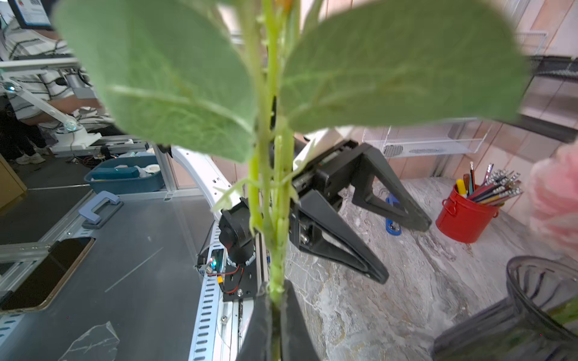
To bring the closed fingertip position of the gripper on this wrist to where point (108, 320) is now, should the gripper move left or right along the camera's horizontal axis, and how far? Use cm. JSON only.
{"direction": "left", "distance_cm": 32.3}

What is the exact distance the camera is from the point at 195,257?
498 millimetres

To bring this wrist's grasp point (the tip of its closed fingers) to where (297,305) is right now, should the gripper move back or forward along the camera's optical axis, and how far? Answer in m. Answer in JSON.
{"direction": "back", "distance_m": 0.019}

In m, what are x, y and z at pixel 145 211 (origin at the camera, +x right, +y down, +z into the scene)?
(-0.409, 0.099, 0.631)

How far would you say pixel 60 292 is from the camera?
427 millimetres

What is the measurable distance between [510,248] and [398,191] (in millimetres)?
593

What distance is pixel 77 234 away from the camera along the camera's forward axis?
55.4 cm

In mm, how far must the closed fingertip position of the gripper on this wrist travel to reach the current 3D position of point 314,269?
408

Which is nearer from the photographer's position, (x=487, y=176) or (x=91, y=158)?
(x=487, y=176)

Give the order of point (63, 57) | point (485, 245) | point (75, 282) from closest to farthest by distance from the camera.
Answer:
point (75, 282), point (485, 245), point (63, 57)

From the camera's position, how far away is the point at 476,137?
654mm

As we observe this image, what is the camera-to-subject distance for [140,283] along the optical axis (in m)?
0.445

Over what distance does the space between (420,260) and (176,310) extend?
55.2 centimetres

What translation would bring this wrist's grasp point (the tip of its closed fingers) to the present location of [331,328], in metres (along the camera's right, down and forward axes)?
(0.100, 0.208, 0.276)

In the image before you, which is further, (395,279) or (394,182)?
(395,279)

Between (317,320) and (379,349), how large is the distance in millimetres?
107

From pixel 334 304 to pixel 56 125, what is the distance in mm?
1361

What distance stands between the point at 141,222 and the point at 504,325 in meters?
0.752

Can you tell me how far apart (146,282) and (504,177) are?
31.84 inches

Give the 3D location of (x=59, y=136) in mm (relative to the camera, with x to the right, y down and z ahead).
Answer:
(-991, -175, 918)

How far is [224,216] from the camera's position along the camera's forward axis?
1.352 feet

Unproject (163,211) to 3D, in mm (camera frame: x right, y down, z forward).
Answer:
(-353, 97, 631)

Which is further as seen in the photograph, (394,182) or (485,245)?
(485,245)

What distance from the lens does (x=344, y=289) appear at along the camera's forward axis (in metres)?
0.429

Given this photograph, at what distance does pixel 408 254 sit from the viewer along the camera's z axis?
1.631 ft

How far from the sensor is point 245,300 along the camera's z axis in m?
0.414

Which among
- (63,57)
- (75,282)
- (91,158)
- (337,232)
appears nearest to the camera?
(337,232)
